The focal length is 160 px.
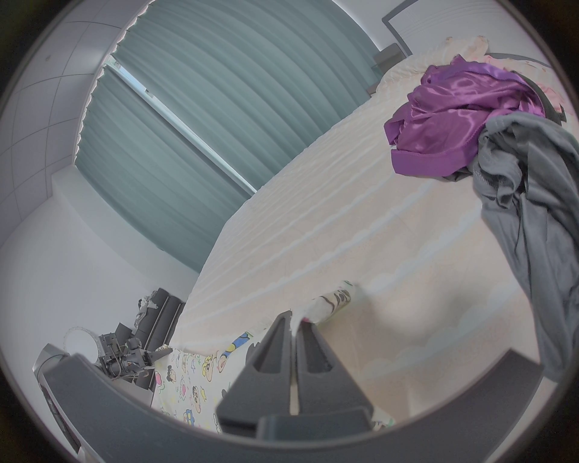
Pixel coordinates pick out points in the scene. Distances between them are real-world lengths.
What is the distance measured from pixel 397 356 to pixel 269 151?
142.5 centimetres

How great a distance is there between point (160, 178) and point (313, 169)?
1.641 m

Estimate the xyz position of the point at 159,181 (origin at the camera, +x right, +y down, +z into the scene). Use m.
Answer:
(-1.371, -0.533, 1.305)

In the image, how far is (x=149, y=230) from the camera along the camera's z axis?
1.625m

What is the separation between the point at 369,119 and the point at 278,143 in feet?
2.912

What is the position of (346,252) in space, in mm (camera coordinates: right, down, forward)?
(77, 28, 202)

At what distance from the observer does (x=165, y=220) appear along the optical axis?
158.3 cm

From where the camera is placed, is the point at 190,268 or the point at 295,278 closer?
the point at 295,278

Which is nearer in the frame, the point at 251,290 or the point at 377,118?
the point at 251,290

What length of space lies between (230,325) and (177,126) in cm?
159.3

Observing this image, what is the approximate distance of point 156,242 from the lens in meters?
1.749

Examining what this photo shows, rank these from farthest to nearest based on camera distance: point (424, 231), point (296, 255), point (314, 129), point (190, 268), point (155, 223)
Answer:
point (190, 268) > point (155, 223) > point (314, 129) > point (296, 255) > point (424, 231)

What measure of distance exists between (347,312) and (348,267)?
0.057 metres

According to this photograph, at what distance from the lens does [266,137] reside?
118.1 cm

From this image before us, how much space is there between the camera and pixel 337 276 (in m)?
0.187

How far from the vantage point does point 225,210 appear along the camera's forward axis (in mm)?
1563

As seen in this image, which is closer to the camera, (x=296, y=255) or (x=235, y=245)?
(x=296, y=255)

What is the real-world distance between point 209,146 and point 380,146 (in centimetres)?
137.4

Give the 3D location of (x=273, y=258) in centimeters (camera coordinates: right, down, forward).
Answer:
(-3.4, 5.7, 32.9)

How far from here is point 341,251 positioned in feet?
0.688

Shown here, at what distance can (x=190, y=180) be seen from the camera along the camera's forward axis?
1.349 m

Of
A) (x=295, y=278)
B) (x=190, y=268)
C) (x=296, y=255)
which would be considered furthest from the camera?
(x=190, y=268)

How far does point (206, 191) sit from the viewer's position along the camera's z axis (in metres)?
1.430
